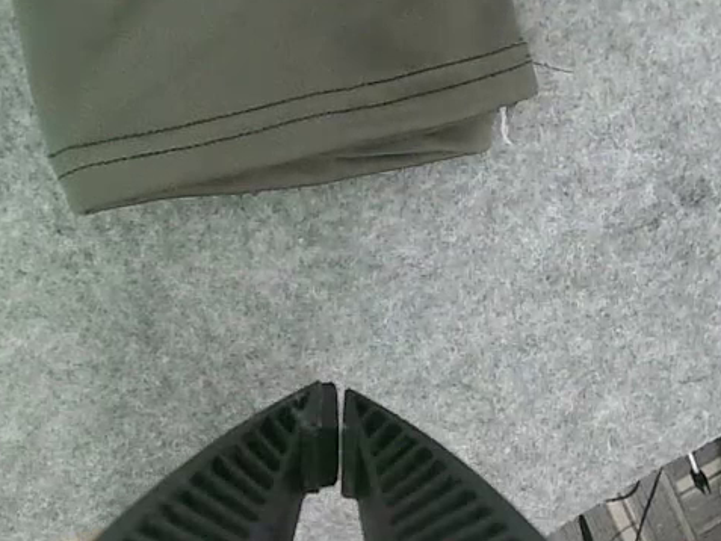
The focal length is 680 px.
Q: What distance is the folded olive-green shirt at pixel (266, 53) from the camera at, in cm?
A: about 22.0 cm
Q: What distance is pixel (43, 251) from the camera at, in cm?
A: about 24.5 cm
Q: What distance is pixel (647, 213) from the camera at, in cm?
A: about 26.7 cm
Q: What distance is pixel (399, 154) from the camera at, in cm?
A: about 24.4 cm
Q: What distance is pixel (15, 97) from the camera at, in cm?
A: about 23.7 cm
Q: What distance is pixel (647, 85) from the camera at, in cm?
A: about 25.9 cm
